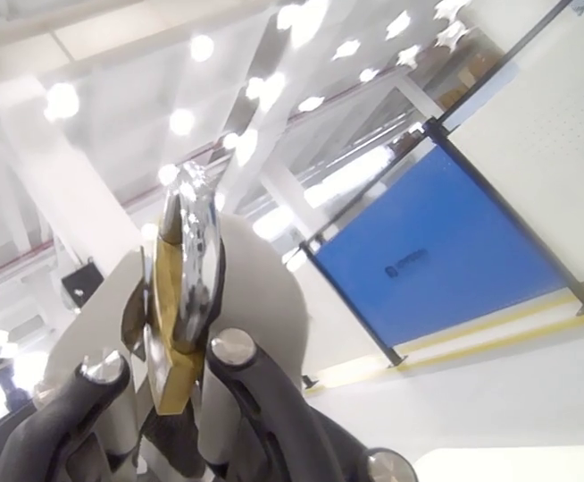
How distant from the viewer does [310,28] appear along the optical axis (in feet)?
16.00

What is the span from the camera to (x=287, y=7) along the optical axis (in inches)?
191.30

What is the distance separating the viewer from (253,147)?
5922 millimetres

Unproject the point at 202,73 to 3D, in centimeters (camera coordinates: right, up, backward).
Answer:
(-94.5, 181.1, -463.8)

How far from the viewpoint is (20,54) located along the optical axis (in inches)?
115.39

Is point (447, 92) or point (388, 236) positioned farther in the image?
point (447, 92)

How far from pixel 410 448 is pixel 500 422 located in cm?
49.6

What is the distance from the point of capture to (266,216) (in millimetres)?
6960

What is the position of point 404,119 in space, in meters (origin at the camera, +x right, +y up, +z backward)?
(1.747, 1.910, -7.429)

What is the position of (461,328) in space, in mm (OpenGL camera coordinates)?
(1063, -564, -3009)

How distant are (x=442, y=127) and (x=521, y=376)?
48.75 inches

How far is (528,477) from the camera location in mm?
495

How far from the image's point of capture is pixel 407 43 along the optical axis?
22.186 feet

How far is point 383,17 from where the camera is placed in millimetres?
5907

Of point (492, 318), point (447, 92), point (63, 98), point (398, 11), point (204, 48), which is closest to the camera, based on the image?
point (492, 318)

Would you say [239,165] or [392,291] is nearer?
[392,291]

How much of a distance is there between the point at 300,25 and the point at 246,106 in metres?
1.33

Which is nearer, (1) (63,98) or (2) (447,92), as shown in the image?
(1) (63,98)

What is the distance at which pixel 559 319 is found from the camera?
93.90 inches

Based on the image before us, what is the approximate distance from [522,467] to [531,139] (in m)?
1.94

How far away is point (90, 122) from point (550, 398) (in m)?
4.11

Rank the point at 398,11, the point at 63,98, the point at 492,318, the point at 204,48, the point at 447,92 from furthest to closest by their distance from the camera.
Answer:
the point at 447,92, the point at 398,11, the point at 204,48, the point at 63,98, the point at 492,318

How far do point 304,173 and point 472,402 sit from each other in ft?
17.98
